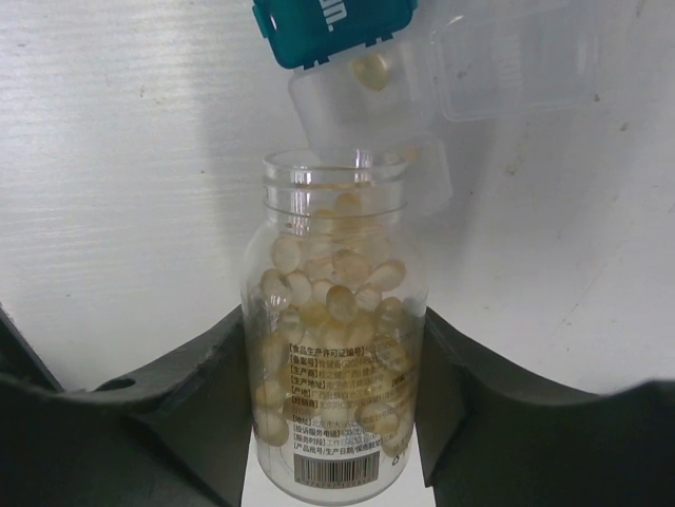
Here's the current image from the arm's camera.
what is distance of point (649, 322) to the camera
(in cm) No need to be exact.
20 cm or so.
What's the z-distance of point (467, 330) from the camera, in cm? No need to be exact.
Depth: 20 cm.
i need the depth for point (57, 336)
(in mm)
Looks like 208 mm.
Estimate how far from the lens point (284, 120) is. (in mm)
Roughly 144 mm.
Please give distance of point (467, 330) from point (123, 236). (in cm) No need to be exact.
Close to 16 cm.
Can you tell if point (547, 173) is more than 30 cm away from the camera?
no
